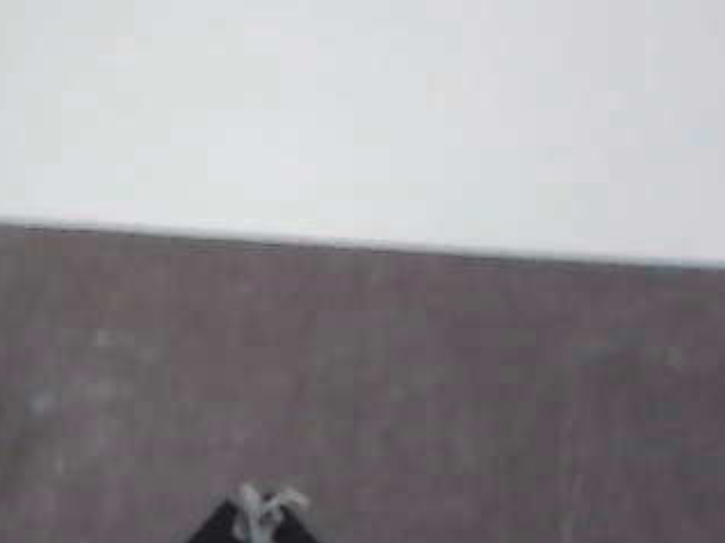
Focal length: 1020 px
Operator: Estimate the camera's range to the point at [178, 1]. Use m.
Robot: Approximately 0.733 m.
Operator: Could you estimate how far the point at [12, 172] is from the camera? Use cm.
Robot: 77.3 cm.
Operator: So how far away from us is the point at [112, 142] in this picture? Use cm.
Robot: 76.9 cm, roughly.
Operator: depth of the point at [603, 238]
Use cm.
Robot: The depth is 80.6 cm.
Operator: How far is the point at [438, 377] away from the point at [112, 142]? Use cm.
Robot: Best guess: 32.6 cm.
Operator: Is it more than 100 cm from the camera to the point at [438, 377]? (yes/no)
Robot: no
